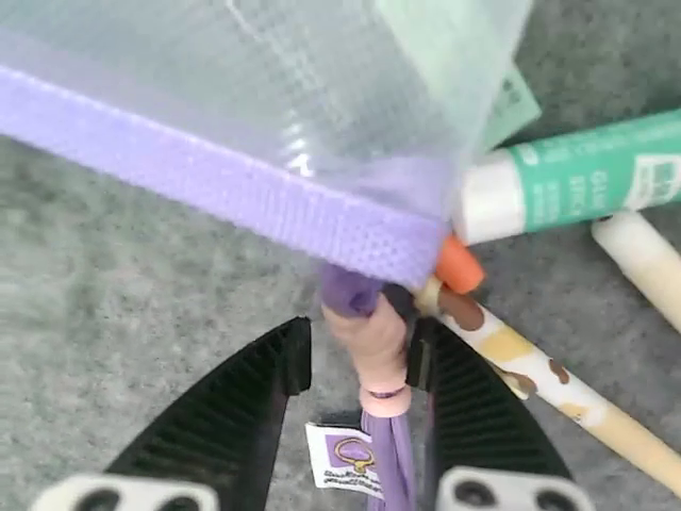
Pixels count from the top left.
Looking at this photo, what's the depth of the purple tassel located at <372, 341>? Roughly is fine.
=> 12 cm
How do the spot at <578, 36> and the spot at <492, 434> compare, which is closer to the camera?
=> the spot at <492, 434>
So how much further back is the spot at <619, 365> than the green glue stick located at <576, 180>, then? Roughly is fine.
=> 4 cm
The spot at <462, 433> or the spot at <578, 423>, farther from camera?
=> the spot at <578, 423>
